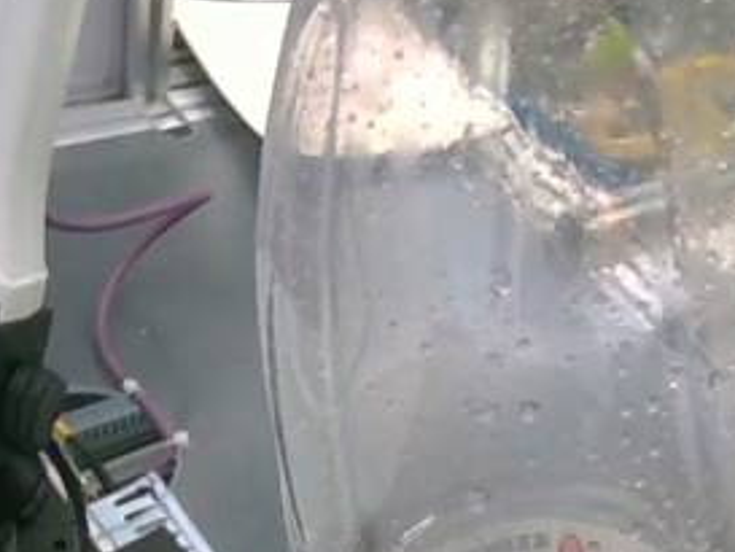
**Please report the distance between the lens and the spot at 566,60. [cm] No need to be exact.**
9 cm from the camera.

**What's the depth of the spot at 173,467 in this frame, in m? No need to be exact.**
Maybe 0.61 m.

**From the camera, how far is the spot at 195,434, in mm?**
Looks like 629 mm.

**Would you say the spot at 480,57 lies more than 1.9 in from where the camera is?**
yes

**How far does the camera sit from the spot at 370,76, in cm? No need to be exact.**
Roughly 10 cm.

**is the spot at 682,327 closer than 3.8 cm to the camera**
no

